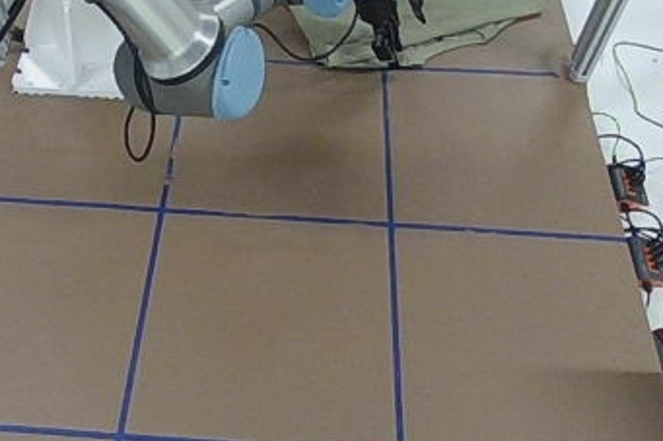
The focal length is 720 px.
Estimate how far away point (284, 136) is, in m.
1.356
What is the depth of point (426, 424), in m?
1.036
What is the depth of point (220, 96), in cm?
88.5
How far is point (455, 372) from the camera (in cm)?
108.4
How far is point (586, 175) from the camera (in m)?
1.305
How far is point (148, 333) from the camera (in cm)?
111.9
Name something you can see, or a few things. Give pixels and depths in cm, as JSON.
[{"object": "orange black connector block", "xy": [627, 177], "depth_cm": 138.1}]
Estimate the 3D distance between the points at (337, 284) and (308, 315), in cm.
7.5
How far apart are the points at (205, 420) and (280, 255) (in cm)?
30.9
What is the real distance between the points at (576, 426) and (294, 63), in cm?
85.2
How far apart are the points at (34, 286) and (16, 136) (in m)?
0.340
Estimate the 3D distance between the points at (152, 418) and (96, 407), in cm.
8.7
